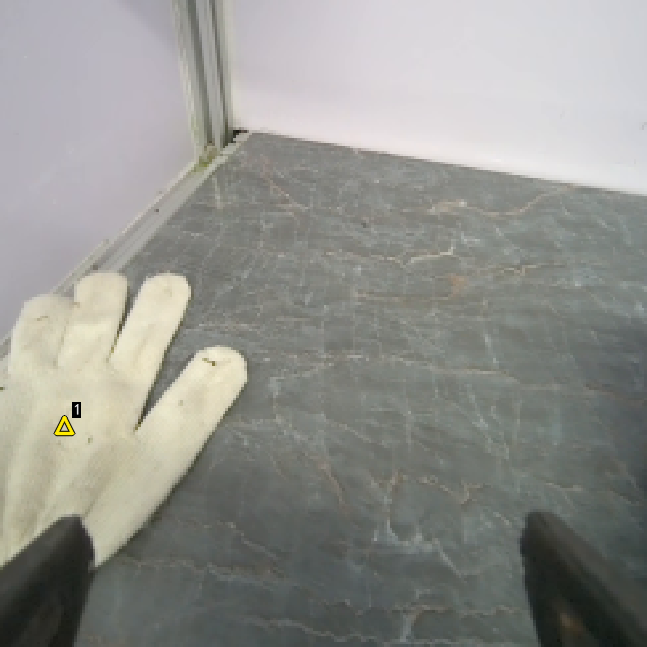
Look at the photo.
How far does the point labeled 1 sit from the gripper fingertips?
around 16 centimetres

